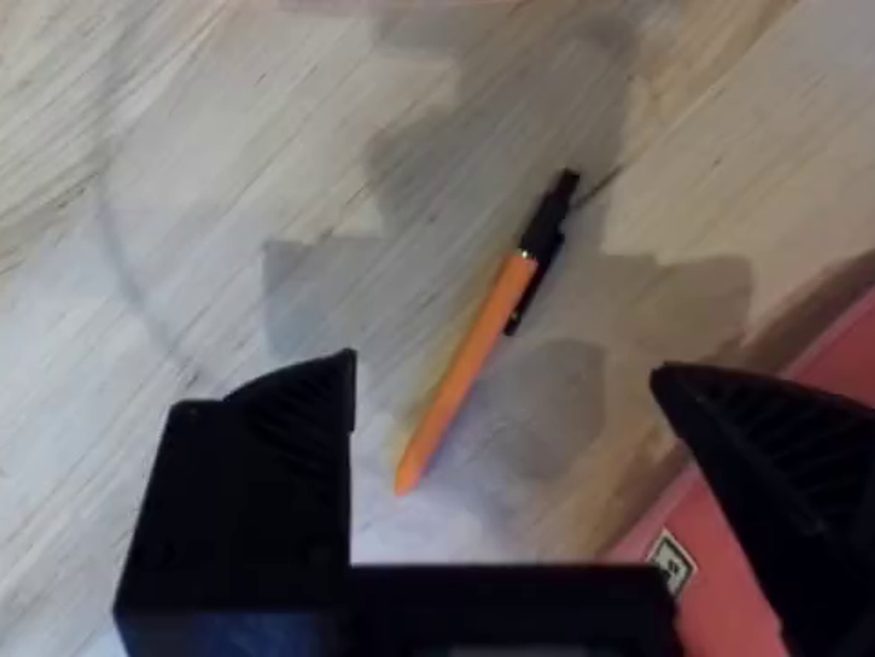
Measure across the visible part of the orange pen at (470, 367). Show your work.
Real span ≈ 14.5 cm
Edge pixels: (402, 493), (577, 173)
Apparent span = √((577 − 402)² + (493 − 173)²) = 365 px
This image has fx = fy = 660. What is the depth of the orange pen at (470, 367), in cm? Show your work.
Distance from the camera = focal length × real span ÷ apparent span = 660 × 14.5 ÷ 365 = 26.2 cm
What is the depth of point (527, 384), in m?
0.268
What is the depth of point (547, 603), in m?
0.095
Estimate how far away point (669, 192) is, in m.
0.242
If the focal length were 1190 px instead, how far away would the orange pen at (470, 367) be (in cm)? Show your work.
Distance from the camera = focal length × real span ÷ apparent span = 1190 × 14.5 ÷ 365 = 47.3 cm
